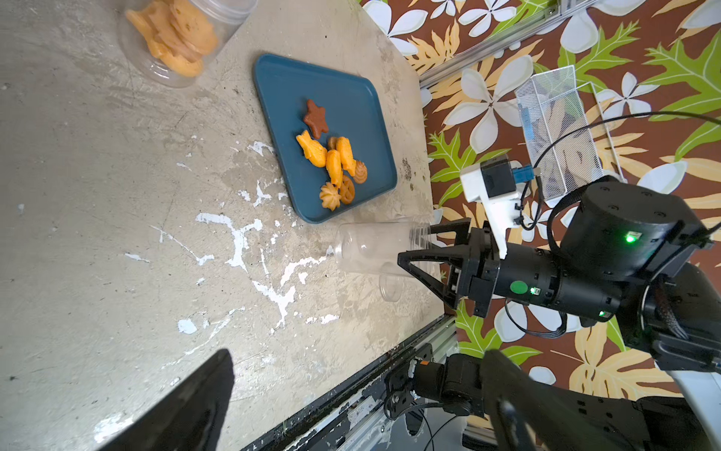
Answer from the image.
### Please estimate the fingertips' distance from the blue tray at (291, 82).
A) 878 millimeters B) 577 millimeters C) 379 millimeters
C

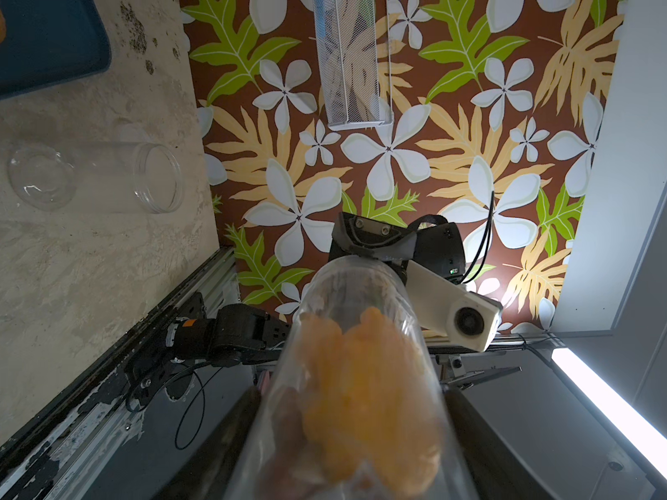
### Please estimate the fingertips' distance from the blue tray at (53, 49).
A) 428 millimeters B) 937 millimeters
A

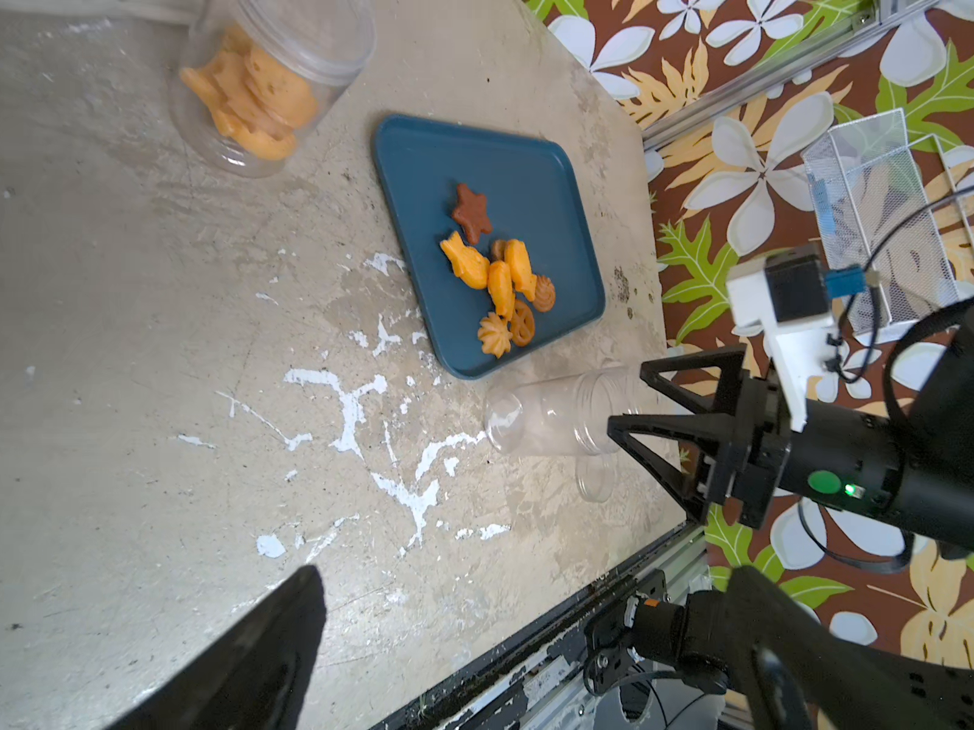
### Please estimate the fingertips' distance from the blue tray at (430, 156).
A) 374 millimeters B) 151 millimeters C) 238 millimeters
A

